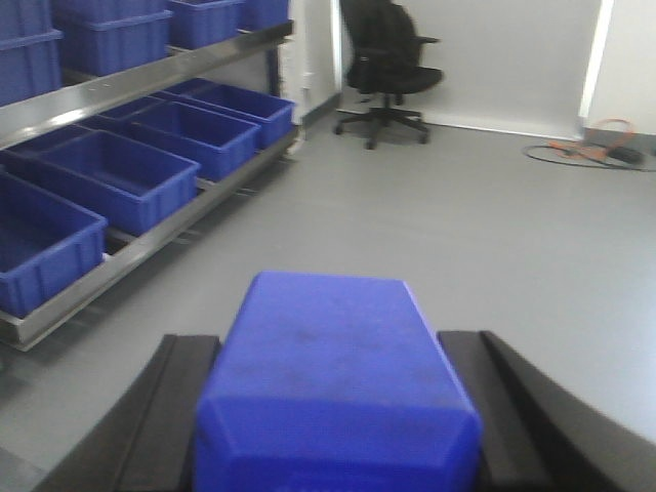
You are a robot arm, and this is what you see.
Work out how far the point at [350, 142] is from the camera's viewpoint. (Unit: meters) 3.25 meters
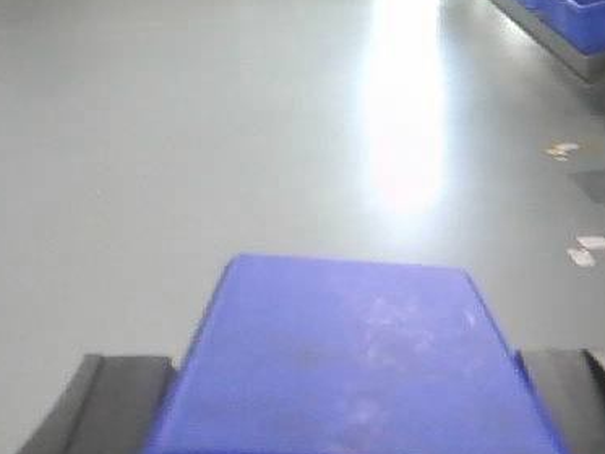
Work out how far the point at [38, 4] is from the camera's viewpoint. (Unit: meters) 3.77 meters
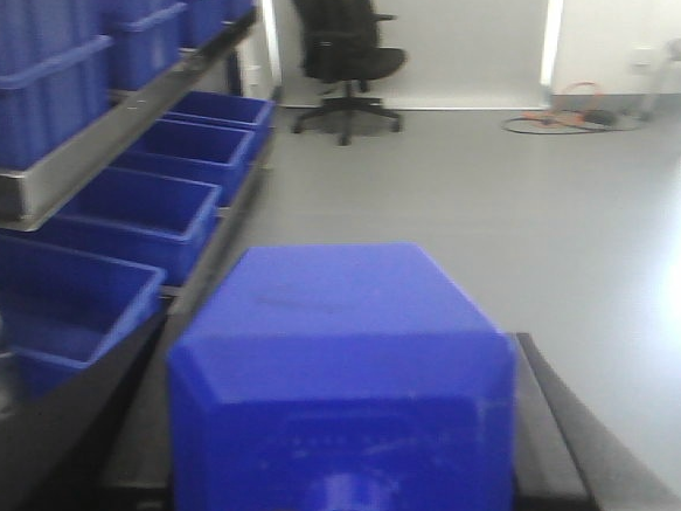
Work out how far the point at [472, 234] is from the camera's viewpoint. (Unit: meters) 2.20 meters
